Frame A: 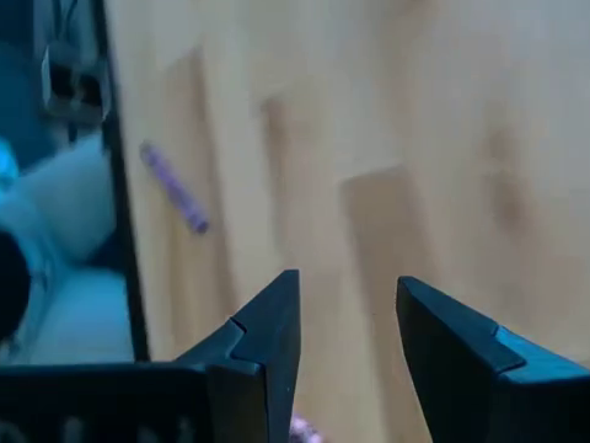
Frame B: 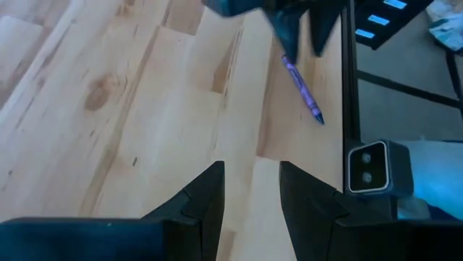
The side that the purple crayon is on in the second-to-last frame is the left.
